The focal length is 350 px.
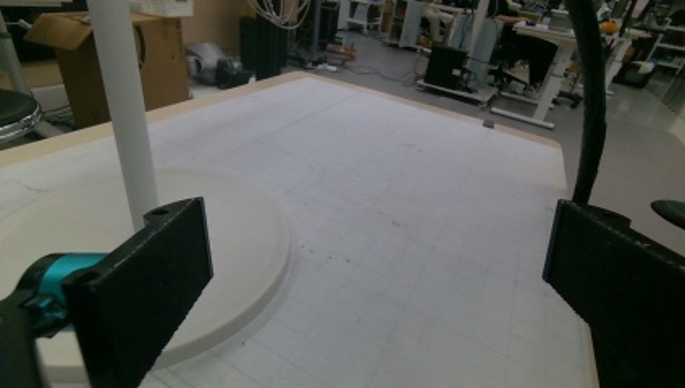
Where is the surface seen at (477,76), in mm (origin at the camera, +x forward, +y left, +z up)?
(3341, -1310, 1117)

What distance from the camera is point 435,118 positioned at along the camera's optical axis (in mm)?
666

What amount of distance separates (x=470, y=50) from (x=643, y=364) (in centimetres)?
366.9

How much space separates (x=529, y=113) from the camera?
3.172 m

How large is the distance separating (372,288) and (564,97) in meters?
4.360

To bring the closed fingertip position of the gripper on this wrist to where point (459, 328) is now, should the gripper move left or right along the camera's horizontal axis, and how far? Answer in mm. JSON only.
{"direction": "right", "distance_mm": 71}

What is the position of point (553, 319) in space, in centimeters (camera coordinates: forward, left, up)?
(26.0, -15.9, -9.5)

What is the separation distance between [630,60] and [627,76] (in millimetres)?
203

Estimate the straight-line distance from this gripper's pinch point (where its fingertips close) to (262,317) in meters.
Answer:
0.145

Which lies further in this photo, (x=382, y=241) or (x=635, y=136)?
(x=635, y=136)

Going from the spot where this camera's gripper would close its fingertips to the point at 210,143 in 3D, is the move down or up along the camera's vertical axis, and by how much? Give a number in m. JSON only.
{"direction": "up", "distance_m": 0.068}

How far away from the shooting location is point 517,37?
3.123m

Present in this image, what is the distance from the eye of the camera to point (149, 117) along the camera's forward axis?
467 mm

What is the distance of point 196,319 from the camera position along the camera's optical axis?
7.89 inches

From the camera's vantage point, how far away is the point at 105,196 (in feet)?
0.950

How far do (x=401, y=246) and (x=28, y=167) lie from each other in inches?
14.18

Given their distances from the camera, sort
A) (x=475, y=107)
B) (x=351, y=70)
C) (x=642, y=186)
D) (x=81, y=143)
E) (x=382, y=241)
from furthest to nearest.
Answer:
(x=351, y=70) → (x=475, y=107) → (x=642, y=186) → (x=81, y=143) → (x=382, y=241)

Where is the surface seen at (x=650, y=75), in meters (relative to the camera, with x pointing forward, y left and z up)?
(4.182, -3.727, 1.423)

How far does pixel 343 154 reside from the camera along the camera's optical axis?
1.504 feet

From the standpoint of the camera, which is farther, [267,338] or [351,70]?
[351,70]

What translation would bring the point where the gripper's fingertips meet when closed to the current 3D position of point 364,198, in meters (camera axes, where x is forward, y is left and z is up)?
(0.261, -0.014, 0.002)

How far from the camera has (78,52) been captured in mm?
1508

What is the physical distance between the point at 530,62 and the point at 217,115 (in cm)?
344.4

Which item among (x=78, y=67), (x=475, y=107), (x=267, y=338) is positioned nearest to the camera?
(x=267, y=338)

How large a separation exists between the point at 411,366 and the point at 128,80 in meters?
0.232

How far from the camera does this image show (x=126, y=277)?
0.061m

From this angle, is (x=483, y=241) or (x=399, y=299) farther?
(x=483, y=241)
